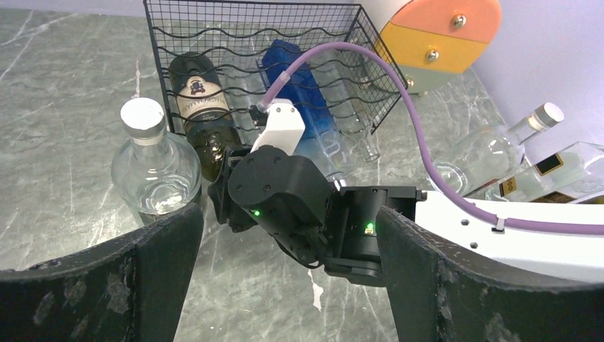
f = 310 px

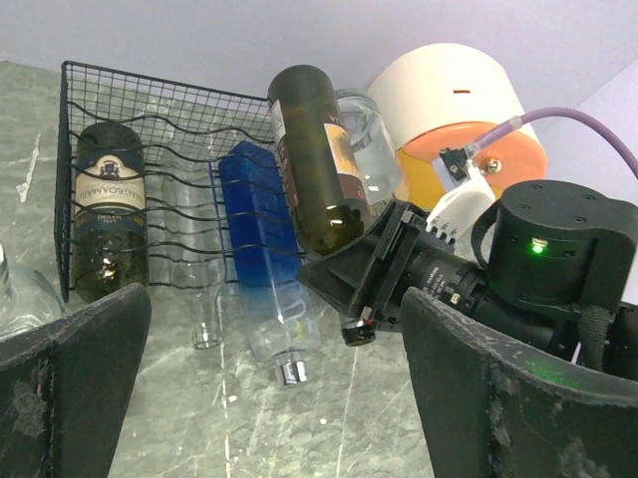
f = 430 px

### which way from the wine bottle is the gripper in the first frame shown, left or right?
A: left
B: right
B

